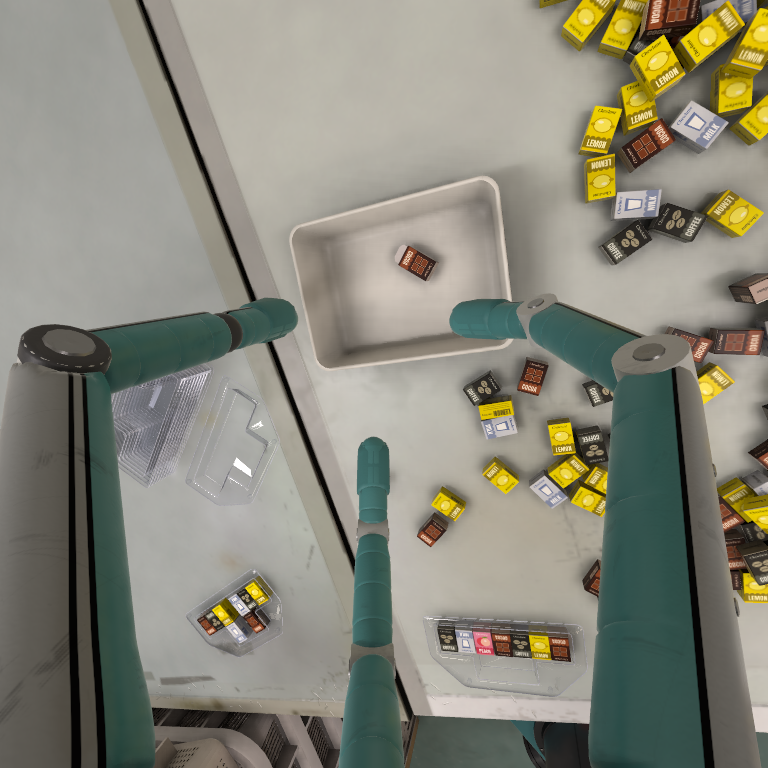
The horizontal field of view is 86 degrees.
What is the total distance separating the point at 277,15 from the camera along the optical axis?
31.0cm

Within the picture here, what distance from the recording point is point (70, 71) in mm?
373

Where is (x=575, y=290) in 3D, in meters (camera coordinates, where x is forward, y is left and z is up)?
(0.297, -0.140, 0.068)

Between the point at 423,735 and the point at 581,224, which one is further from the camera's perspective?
the point at 423,735

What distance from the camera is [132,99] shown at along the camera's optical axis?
0.362 m

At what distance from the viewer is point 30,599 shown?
0.045 m

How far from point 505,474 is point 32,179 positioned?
54.6 centimetres

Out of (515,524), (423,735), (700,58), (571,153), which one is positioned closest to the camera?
(700,58)

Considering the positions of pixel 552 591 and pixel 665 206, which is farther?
pixel 552 591

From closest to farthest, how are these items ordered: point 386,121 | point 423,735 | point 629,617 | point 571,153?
point 629,617 → point 571,153 → point 386,121 → point 423,735

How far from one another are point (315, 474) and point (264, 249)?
21.6 cm

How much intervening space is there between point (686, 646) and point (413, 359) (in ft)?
0.832

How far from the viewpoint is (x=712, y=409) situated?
11.41 inches

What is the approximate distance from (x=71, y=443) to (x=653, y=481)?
8.8 centimetres

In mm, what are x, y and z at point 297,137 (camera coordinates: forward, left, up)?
(328, 70, 199)

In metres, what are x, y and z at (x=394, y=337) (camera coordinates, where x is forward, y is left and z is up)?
(0.342, -0.009, 0.039)

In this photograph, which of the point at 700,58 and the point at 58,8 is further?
the point at 58,8

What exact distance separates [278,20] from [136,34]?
0.444ft

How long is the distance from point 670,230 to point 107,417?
1.044 ft

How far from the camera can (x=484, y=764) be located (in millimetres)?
1409

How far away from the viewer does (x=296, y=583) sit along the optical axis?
0.447 meters

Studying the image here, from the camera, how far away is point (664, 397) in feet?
0.240

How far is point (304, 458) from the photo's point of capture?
402mm
